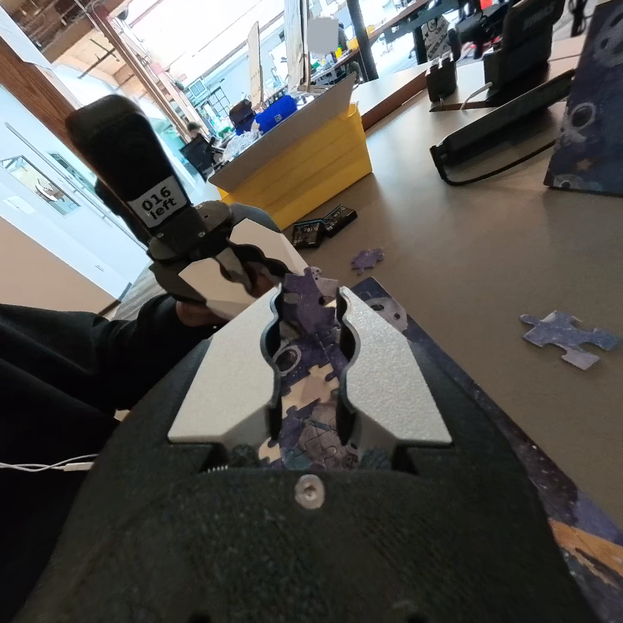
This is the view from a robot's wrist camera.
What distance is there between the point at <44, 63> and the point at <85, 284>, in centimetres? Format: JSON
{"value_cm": 270.1}
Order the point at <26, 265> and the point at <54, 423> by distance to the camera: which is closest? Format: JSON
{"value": "point at <54, 423>"}
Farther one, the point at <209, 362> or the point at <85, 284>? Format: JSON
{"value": "point at <85, 284>"}
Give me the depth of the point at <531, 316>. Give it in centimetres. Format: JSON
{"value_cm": 16.7}
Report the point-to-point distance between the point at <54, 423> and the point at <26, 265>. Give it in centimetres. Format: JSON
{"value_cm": 399.3}
